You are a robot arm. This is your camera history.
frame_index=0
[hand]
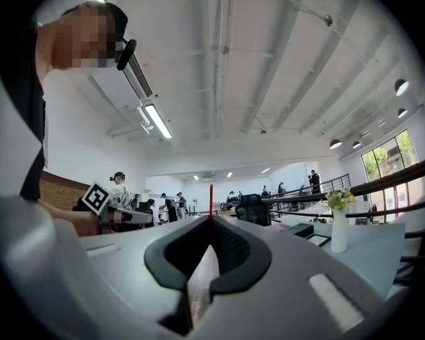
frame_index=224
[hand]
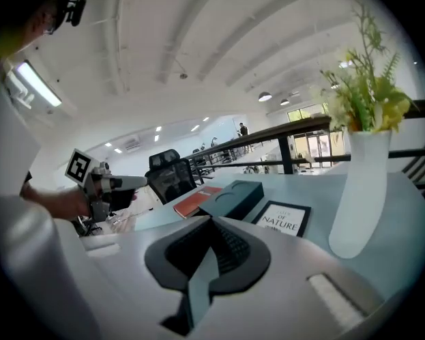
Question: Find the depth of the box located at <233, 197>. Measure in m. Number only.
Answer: 0.38

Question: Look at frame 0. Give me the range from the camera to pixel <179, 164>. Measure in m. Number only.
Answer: 3.67

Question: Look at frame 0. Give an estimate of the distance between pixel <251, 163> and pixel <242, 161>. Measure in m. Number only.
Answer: 0.35

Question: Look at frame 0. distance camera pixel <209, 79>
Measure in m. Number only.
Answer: 1.71

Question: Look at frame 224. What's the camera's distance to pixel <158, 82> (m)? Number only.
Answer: 2.44

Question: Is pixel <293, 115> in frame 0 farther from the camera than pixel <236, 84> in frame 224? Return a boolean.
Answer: false

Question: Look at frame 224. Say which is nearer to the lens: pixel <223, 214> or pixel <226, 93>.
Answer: pixel <223, 214>

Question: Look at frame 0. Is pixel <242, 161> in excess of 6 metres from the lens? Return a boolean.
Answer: false

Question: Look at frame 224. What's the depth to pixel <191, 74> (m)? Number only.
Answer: 2.64

